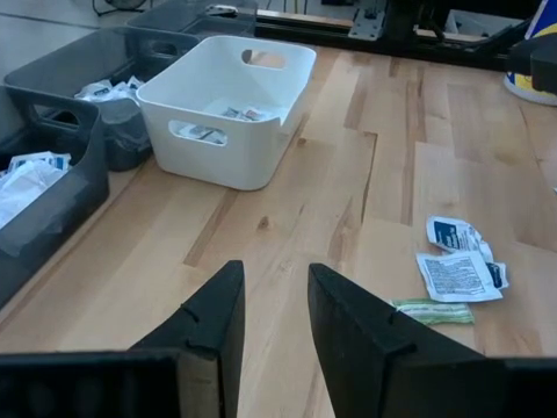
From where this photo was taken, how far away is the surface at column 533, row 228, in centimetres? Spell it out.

thirty-six centimetres

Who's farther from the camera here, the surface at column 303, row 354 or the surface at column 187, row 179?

the surface at column 187, row 179

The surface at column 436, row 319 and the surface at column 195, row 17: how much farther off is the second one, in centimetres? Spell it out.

thirty-six centimetres

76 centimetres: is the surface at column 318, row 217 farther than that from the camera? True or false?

false

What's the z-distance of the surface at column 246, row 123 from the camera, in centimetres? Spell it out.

thirty-one centimetres

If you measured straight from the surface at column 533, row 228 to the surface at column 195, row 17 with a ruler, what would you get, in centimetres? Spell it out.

fifty-eight centimetres

